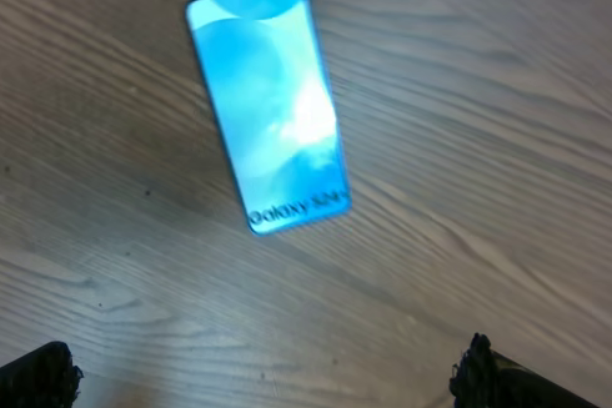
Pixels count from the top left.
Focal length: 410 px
In order to align with the phone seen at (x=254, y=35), should the arm translate left or right?
Answer: left
In the gripper frame, what's the up/down move from the current aim to the phone? Measure in cm.
Answer: up: 6.6 centimetres
In the approach direction, what's the distance between the fingertips and the phone? Measure in cm.
Answer: 20.2 centimetres
